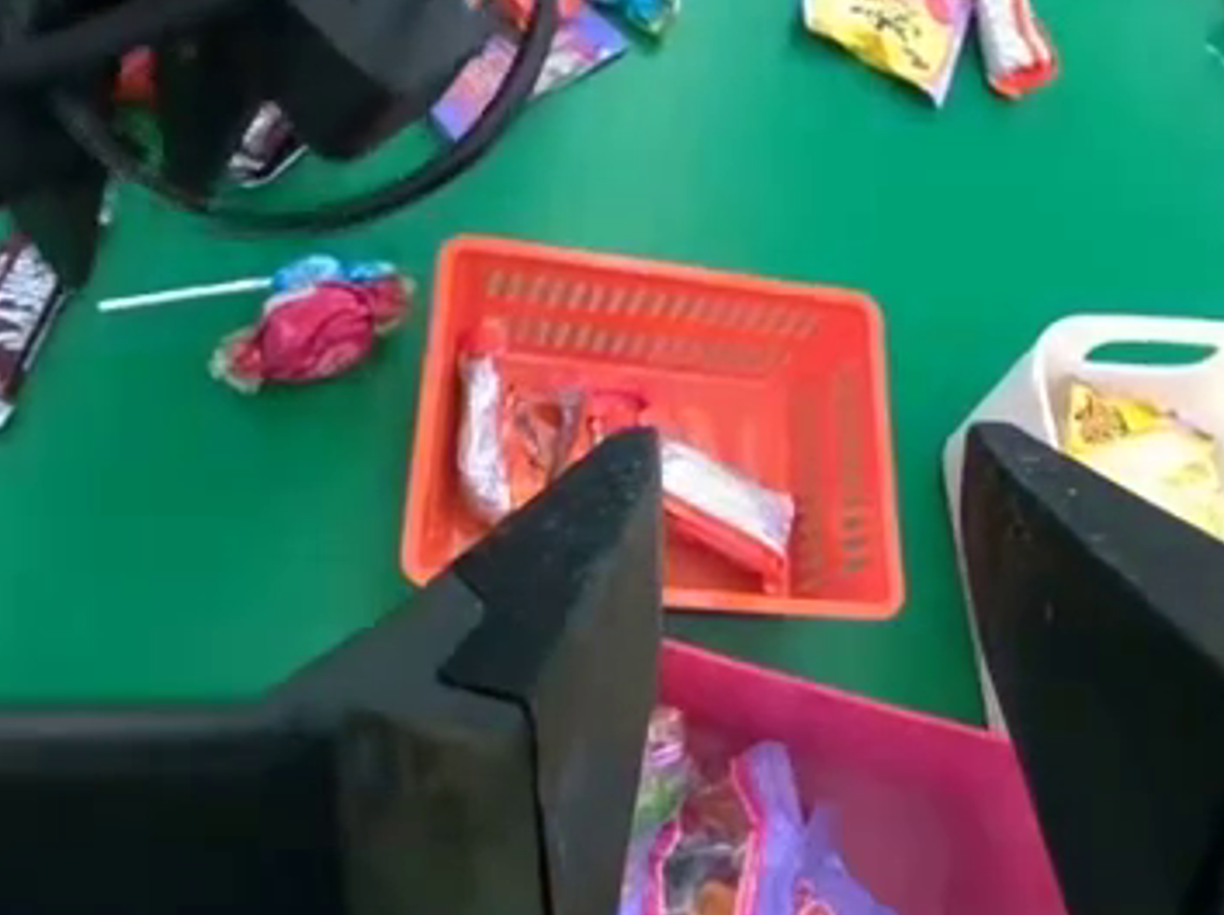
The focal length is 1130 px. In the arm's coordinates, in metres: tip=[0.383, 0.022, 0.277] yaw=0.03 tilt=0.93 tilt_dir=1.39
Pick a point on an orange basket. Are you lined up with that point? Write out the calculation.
Orange basket: at (754, 358)
Spot straight below the gripper: (482, 824)
Gap right in the image ~ 0.080 m
Gap up in the image ~ 0.159 m
Image right, in the arm's axes = (cos(yaw), sin(yaw)) = (cos(0.03), sin(0.03)) = (1.000, 0.030)
Image up, in the arm's axes = (-sin(yaw), cos(yaw)) = (-0.030, 1.000)
Move = gap right * image right + gap up * image up = 0.080 * (1.000, 0.030) + 0.159 * (-0.030, 1.000) = (0.075, 0.161) m
Goal = tip + move = (0.383, 0.022) + (0.075, 0.161) = (0.458, 0.183) m
Length of the move = sqrt(0.075**2 + 0.161**2) = 0.178 m
Lined up (within 0.02 m)? 0.178 >= 0.02, so no
